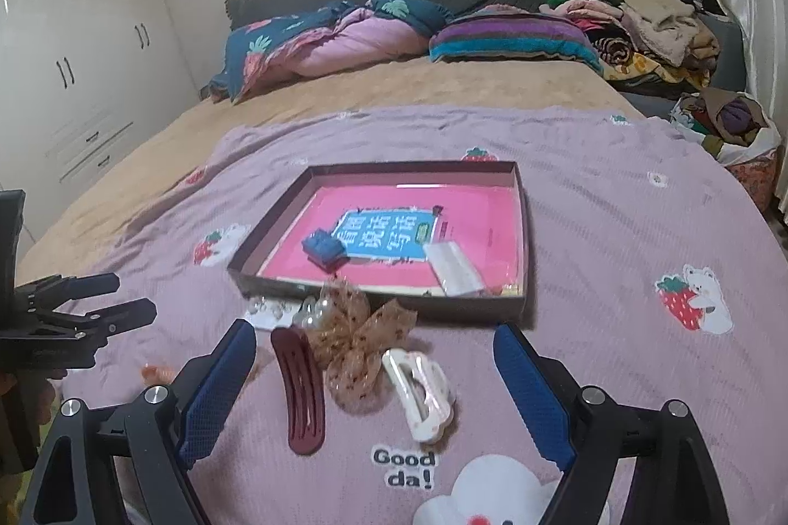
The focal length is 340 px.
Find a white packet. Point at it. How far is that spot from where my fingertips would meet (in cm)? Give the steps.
Where the fingertips would meet: at (377, 329), depth ≈ 12.9 cm
White packet: at (453, 268), depth ≈ 30.5 cm
Ahead = object depth − fingertip depth = 30.5 − 12.9 = 17.6 cm
Right of the fingertips ≈ 7.2 cm
Down from the fingertips ≈ -0.6 cm
Total distance = √(ahead² + right² + down²) = √(17.6² + 7.2² + (-0.6)²) = 19.0 cm
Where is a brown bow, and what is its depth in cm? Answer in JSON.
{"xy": [358, 345], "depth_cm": 25.6}
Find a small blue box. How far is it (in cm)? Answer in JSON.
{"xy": [324, 247], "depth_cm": 36.4}
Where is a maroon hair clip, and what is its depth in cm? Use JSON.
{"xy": [301, 395], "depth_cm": 24.5}
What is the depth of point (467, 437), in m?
0.20
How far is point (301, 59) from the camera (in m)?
1.24
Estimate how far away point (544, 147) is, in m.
0.48
